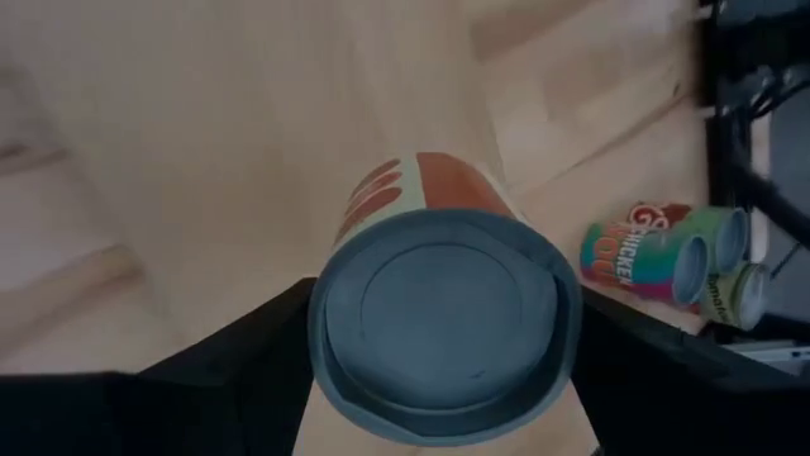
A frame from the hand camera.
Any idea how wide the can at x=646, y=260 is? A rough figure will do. 6 cm.
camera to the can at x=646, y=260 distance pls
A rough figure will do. 35 cm.
